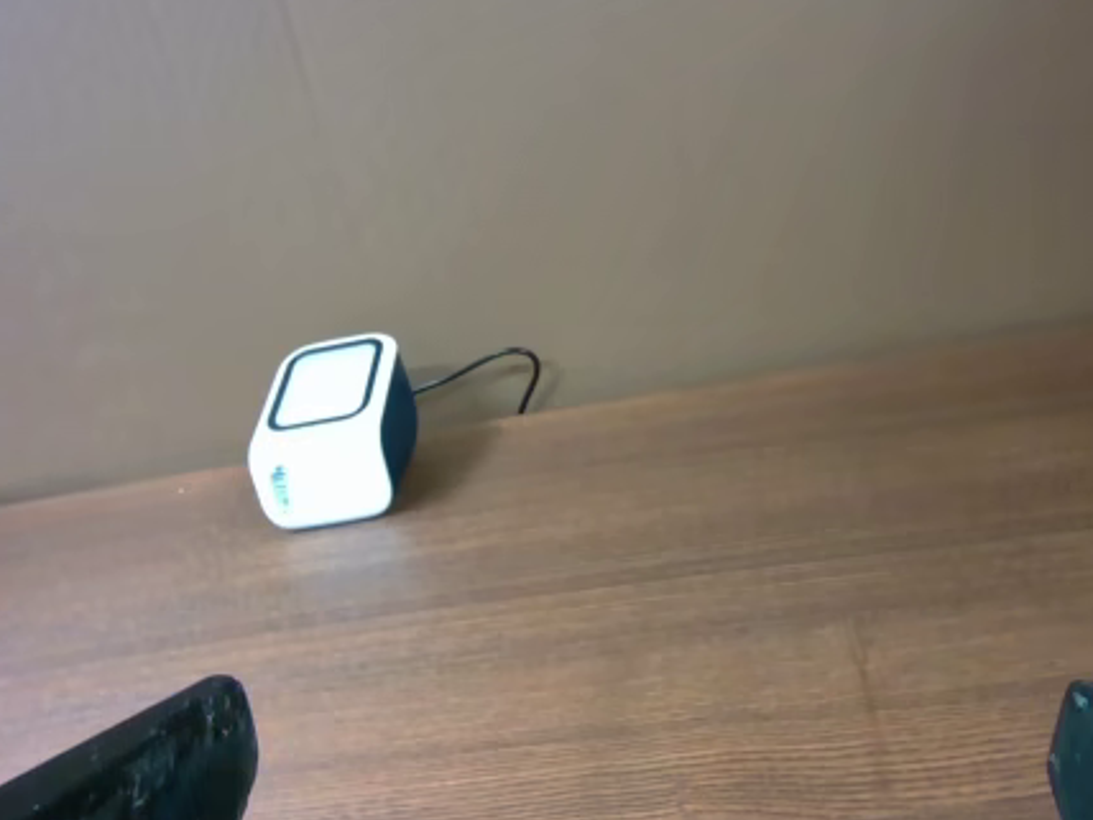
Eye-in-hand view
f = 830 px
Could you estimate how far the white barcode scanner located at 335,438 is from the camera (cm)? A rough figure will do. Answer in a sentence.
From the viewpoint of this photo, the white barcode scanner located at 335,438 is 52 cm away.
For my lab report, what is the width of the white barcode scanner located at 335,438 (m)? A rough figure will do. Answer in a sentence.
The span of the white barcode scanner located at 335,438 from edge to edge is 0.10 m.
